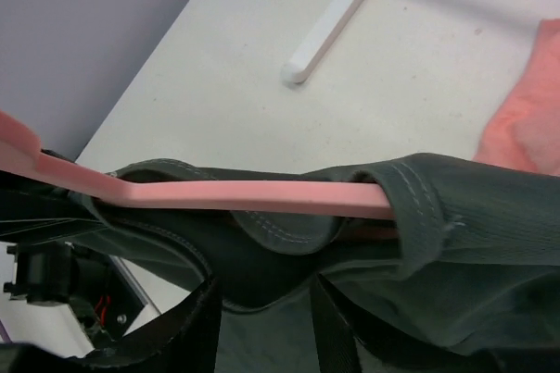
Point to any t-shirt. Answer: (467, 231)
